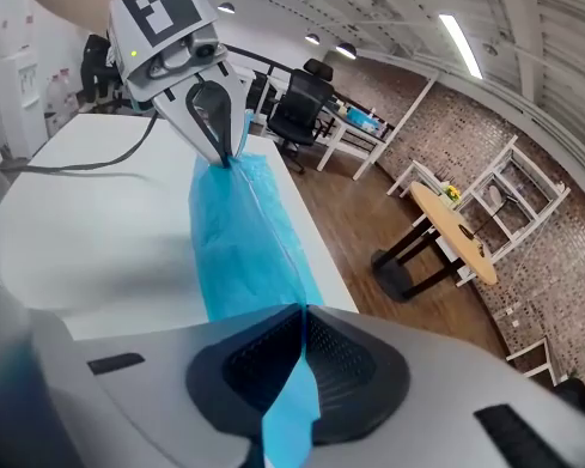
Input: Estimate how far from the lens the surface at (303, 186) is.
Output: 77.1 in
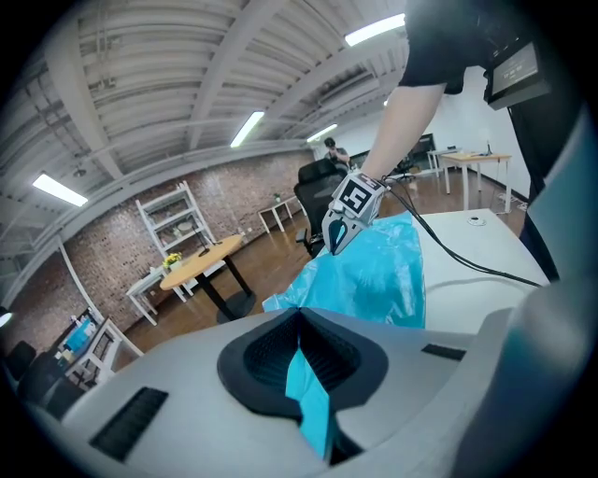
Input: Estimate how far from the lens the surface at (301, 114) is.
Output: 133.7 in
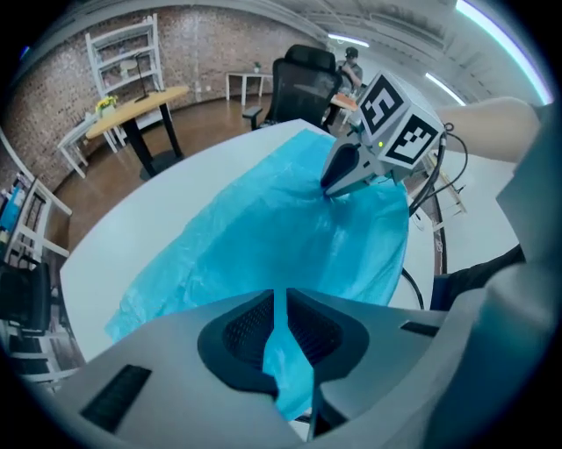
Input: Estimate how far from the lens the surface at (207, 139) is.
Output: 59.7 in
